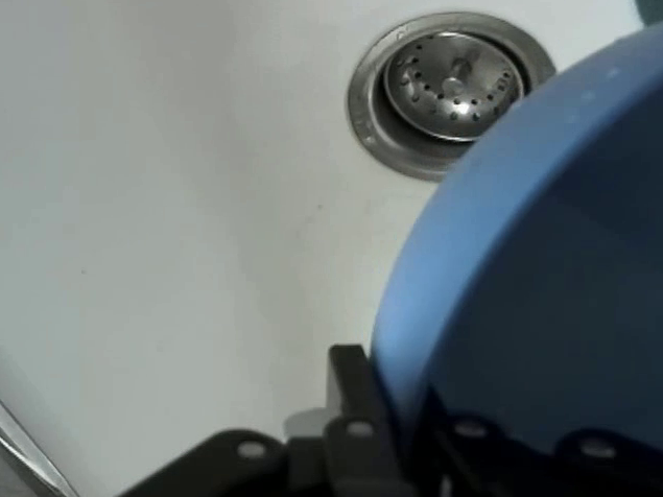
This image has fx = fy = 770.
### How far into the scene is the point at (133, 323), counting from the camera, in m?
Approximately 0.460 m

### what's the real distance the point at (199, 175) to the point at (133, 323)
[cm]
Approximately 10.4 cm

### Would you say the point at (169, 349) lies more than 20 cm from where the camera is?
Yes

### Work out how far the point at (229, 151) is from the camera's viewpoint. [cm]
Approximately 49.0 cm

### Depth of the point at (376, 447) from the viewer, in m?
Approximately 0.121 m

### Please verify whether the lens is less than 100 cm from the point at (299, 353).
Yes

